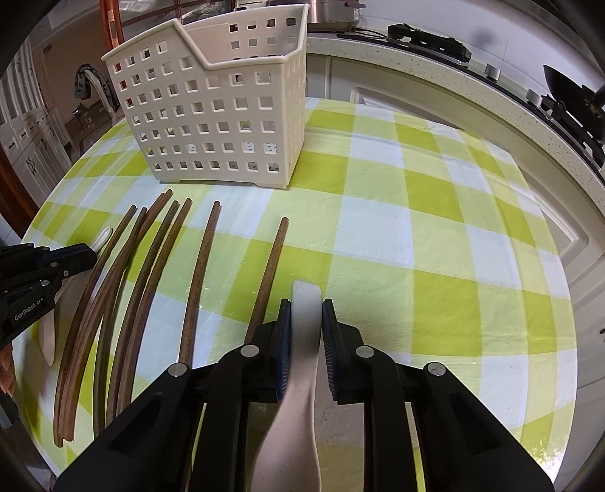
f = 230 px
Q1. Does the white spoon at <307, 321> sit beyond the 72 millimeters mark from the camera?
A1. Yes

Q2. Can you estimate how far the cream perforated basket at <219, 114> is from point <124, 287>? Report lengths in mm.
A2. 142

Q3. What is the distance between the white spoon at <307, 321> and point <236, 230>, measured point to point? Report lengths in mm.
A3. 87

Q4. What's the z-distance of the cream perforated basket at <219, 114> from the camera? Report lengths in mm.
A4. 130

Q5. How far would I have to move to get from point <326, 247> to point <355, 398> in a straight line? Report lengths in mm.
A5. 104

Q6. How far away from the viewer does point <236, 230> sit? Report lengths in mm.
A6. 164

